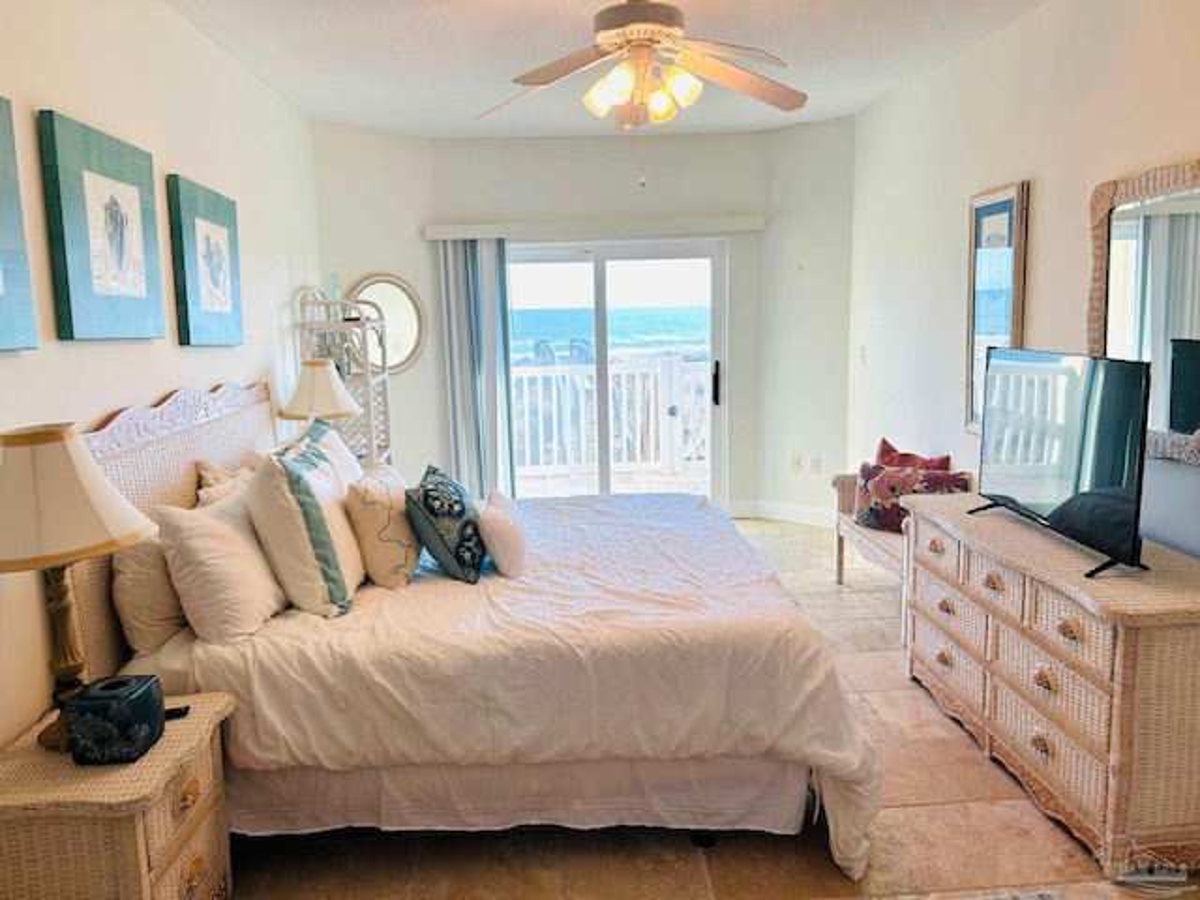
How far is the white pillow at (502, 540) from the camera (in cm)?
274.2
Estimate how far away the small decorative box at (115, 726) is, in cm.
174.6
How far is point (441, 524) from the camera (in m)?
2.734
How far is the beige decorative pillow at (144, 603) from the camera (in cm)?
225.0
